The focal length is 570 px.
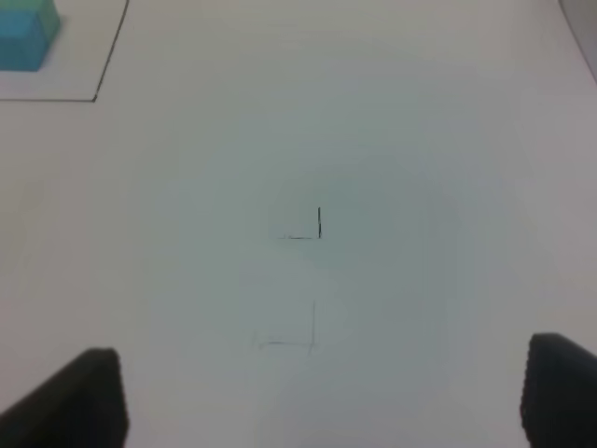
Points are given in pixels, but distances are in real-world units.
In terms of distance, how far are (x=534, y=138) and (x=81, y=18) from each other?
1.553 ft

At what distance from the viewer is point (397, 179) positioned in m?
0.488

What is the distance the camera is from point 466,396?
371 millimetres

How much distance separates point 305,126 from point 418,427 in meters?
0.281

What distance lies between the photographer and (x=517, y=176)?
49.8cm

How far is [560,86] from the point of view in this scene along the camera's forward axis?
58.3 cm

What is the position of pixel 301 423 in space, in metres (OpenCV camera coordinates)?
(0.001, 0.123, 0.353)

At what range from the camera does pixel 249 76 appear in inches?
22.14

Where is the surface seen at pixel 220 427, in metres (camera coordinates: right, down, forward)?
(-0.049, 0.124, 0.349)

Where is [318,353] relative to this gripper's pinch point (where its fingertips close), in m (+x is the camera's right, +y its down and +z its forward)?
(0.010, 0.057, 0.263)

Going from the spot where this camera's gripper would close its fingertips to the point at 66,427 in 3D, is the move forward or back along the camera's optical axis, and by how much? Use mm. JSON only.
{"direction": "back", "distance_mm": 27}

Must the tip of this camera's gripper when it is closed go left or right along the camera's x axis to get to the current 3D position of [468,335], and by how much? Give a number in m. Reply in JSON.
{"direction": "right", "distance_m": 0.115}

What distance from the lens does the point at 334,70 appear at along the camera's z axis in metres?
0.577

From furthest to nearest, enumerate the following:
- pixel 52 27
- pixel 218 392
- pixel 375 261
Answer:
1. pixel 52 27
2. pixel 375 261
3. pixel 218 392

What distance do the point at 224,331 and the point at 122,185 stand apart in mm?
160

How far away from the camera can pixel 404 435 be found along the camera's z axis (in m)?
0.353

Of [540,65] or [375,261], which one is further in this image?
[540,65]

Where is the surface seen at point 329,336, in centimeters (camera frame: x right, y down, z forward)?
(2.0, 7.7, 39.1)

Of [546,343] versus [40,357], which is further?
[40,357]

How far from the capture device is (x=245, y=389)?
364 millimetres

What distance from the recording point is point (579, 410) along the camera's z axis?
0.320 ft

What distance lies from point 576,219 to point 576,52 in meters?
0.247

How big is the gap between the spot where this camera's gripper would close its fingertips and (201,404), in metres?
0.258

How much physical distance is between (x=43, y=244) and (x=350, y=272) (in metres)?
0.229

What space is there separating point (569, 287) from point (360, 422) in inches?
7.68

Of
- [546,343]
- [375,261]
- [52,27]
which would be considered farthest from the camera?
[52,27]

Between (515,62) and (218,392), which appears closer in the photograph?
(218,392)
